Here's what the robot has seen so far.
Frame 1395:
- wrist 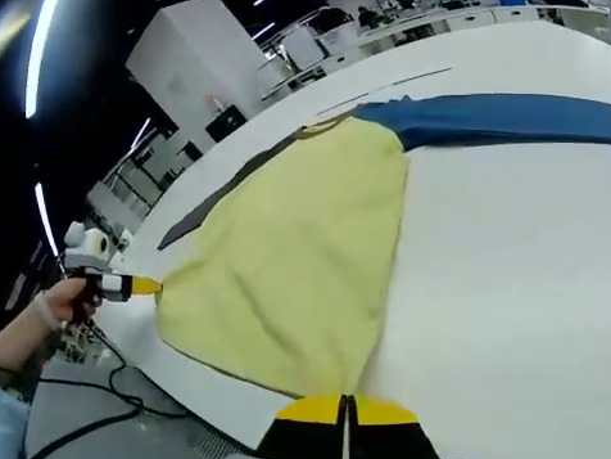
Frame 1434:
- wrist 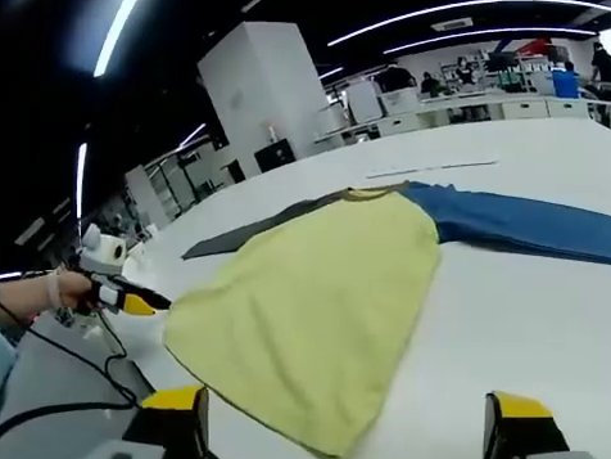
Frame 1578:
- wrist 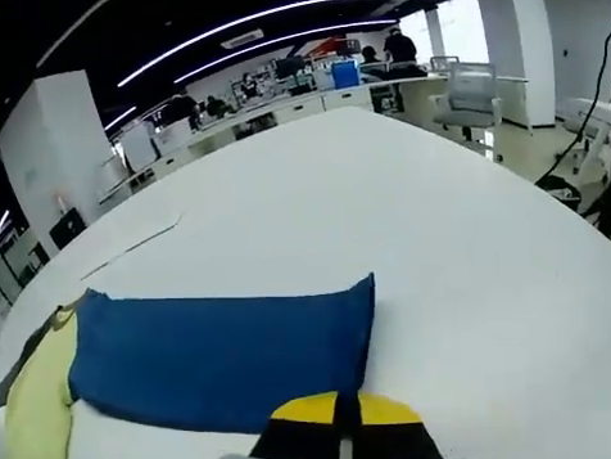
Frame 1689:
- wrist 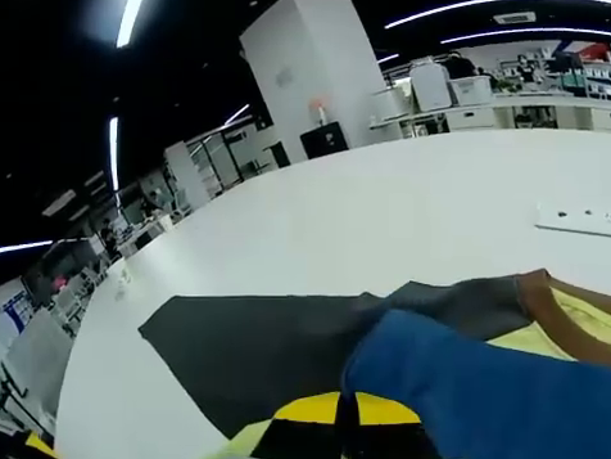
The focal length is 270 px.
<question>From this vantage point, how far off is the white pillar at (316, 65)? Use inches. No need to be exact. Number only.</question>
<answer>85</answer>
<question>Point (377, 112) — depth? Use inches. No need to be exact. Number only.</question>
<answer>84</answer>
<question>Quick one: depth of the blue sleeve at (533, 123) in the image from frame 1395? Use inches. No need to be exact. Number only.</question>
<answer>7</answer>
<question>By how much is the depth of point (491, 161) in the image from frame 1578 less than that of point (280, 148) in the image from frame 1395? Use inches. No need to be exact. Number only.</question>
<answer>8</answer>
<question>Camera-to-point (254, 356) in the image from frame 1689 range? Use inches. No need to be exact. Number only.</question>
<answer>8</answer>
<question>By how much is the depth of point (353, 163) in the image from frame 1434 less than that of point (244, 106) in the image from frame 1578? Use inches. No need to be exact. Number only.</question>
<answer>147</answer>
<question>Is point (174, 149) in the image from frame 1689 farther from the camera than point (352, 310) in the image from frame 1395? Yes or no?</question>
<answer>Yes</answer>
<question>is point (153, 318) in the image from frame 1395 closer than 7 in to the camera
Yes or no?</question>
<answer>No</answer>
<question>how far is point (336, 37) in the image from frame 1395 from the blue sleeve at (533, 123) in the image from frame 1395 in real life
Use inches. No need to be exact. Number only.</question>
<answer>88</answer>
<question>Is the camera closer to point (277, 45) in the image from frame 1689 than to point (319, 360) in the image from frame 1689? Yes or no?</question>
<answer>No</answer>
